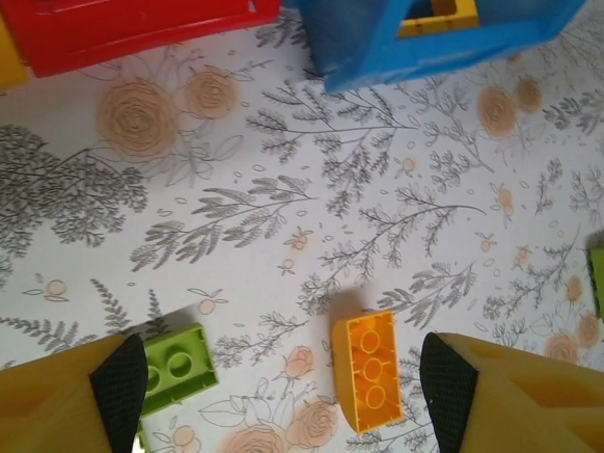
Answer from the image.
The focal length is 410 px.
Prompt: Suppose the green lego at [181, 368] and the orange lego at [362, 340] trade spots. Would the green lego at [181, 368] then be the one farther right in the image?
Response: yes

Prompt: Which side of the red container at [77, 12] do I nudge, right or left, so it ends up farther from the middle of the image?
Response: right

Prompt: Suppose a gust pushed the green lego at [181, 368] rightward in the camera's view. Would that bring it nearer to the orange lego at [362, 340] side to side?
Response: yes

